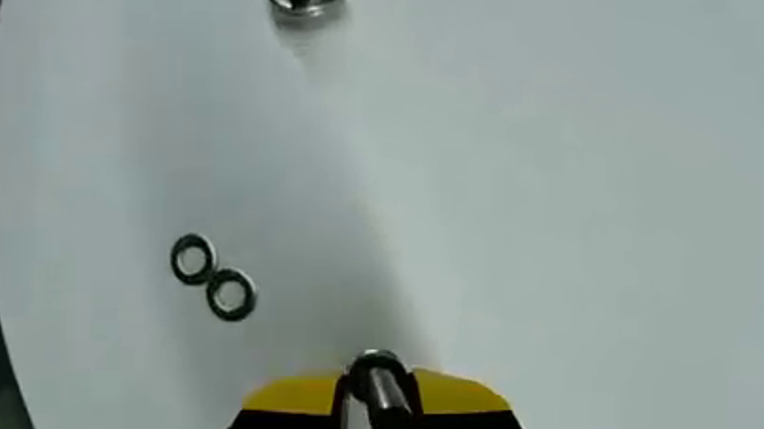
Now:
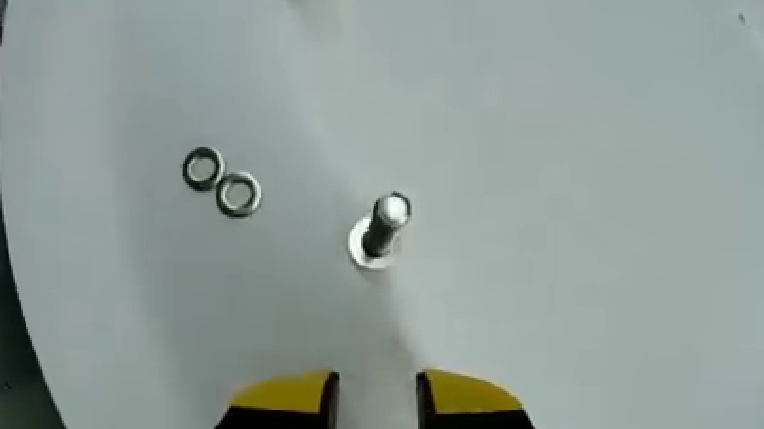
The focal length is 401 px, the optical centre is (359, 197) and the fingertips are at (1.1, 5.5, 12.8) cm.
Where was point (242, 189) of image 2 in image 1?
[235, 289]
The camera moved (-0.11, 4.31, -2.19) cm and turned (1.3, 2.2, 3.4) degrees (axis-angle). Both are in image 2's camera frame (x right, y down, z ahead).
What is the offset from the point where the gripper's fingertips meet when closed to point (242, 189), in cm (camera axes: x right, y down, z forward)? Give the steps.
In image 1: (235, 289)
Lens distortion: small
Without the rotation = (235, 289) rotated by (-1.3, -2.2, -3.4) degrees = (223, 308)
Shift in y = 308 - 189 = 119 px
Pixels from centre = 308 - 197 = 111 px
Depth = (focal length * move down - pixels from centre * move ahead) / shift = (401 * 4.31 - 111 * (-2.19)) / 119 = (1728.31 - (-243.09)) / 119 = 1971.4 / 119 = 16.6 cm
Right of the camera ~ -5.0 cm
Down from the camera ~ -0.3 cm
From the fingertips = (right, down, depth) - fingertips = (-5.0, -0.3, 16.6) - (1.1, 5.5, 12.8) = (-6.1, -5.8, 3.8) cm
Would closing now pinch that exact spot? no
